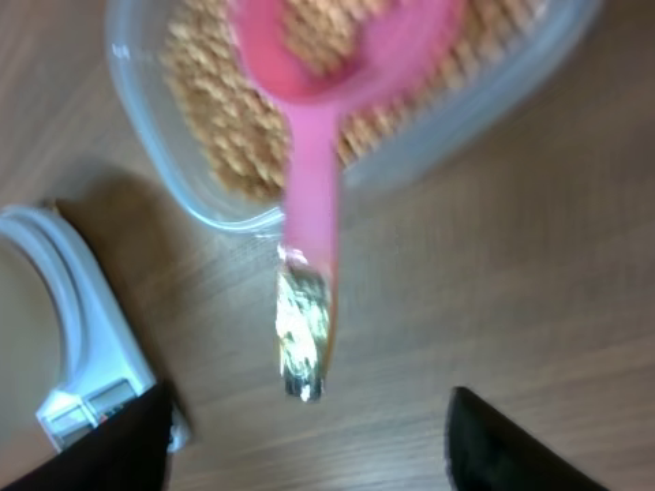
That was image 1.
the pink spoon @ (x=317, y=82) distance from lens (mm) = 154
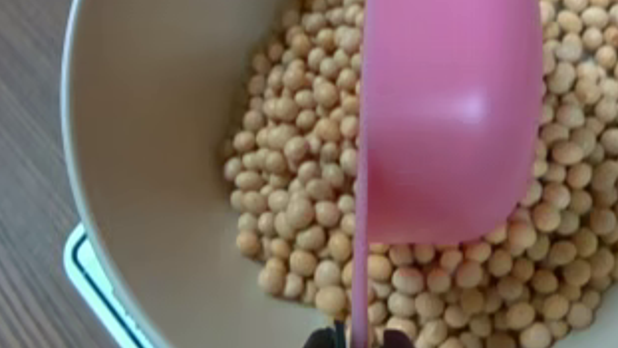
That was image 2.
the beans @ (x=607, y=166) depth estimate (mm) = 158
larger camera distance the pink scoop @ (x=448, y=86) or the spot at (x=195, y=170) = spot at (x=195, y=170)
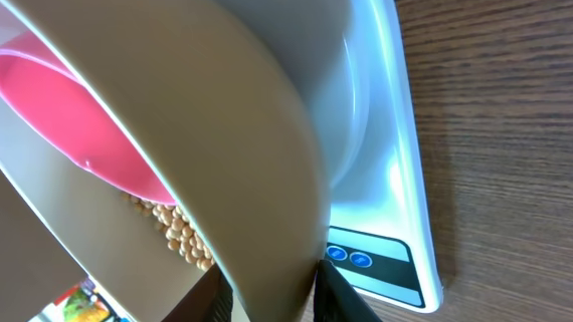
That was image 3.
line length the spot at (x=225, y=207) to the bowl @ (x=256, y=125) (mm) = 22
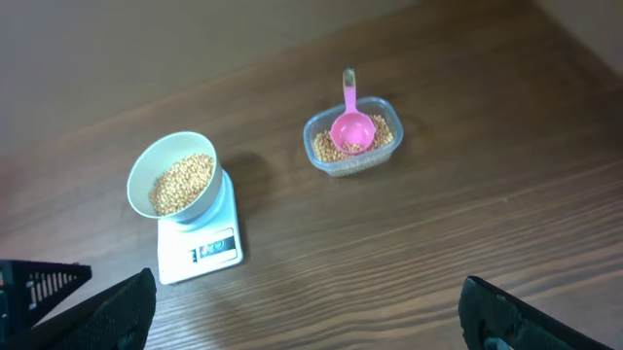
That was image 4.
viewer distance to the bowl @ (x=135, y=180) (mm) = 558
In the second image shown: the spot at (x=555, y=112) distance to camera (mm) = 164
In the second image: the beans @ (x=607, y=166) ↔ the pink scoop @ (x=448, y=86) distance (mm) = 72
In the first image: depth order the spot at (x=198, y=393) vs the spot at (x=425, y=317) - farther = spot at (x=198, y=393)
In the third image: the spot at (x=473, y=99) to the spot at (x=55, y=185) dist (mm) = 199
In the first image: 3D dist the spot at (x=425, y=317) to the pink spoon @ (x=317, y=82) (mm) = 119
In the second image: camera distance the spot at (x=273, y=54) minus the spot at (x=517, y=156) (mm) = 80
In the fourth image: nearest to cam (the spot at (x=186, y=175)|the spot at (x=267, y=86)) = spot at (x=186, y=175)
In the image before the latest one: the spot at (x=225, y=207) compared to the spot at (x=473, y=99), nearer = spot at (x=225, y=207)
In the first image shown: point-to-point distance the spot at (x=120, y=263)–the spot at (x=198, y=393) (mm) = 107
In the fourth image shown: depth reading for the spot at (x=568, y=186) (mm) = 478
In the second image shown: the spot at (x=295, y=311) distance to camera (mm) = 171
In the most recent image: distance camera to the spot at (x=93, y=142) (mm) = 782
